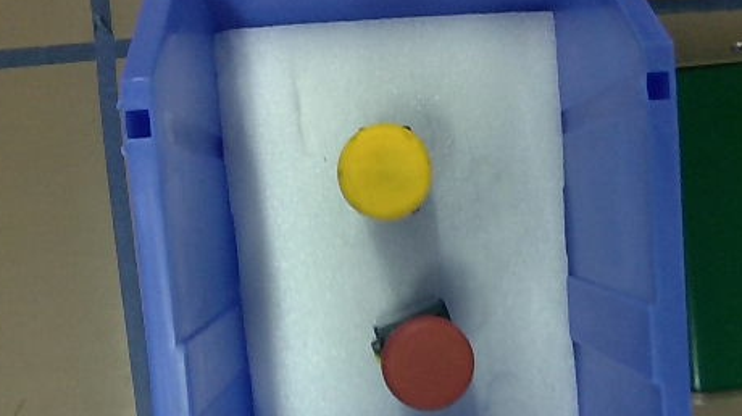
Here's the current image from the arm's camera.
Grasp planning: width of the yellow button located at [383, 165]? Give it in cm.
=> Around 3.8cm across.
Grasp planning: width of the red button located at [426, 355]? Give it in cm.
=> Around 3.8cm across.
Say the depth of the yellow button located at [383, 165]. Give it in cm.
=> 30.2cm.
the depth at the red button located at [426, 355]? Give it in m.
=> Close to 0.308m.
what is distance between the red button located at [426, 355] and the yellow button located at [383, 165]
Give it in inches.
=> ~3.1in
